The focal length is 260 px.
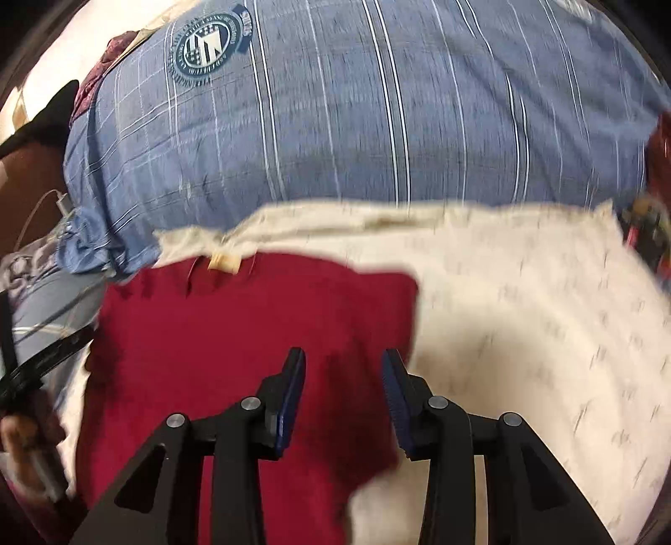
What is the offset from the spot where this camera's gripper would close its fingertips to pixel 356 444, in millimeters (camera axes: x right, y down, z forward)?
(9, 58, 3)

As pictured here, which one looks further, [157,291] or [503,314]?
[157,291]

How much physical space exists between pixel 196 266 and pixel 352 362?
0.24 m

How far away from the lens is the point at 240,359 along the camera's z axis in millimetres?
182

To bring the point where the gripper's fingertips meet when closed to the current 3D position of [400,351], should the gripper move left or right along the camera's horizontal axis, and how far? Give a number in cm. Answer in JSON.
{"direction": "right", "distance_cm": 4.1}

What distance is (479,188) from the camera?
26.5cm

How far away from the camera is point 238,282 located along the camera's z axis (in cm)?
25.6

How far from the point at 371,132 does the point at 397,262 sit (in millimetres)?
155

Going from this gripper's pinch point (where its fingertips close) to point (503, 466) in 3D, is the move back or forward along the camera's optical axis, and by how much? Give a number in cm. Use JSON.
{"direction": "back", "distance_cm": 7.9}

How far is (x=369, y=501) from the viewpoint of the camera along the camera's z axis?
4.38 inches

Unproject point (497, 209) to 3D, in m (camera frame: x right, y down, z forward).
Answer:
(0.199, -0.095, 0.273)

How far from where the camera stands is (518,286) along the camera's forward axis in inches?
7.31

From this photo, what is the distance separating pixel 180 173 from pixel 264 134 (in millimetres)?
149

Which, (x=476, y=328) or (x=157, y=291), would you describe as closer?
(x=476, y=328)

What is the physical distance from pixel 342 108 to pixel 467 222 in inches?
7.74

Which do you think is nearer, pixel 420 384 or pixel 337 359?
pixel 420 384

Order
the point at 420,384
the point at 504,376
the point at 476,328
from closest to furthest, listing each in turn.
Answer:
1. the point at 420,384
2. the point at 504,376
3. the point at 476,328

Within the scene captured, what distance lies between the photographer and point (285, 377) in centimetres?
9.3

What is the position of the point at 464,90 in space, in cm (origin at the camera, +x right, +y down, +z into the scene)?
(14.2, -22.0, 20.6)

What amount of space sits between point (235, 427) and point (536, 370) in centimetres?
18.7

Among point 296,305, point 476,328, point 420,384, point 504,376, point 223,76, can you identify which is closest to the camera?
point 420,384

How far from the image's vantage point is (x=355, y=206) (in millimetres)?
296

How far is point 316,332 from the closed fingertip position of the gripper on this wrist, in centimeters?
6.2

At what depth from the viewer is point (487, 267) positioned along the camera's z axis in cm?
20.9

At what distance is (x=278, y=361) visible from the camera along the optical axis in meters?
0.18

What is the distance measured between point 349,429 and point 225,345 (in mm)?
120

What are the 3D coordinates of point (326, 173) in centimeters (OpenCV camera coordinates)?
(-1.5, -13.3, 29.1)
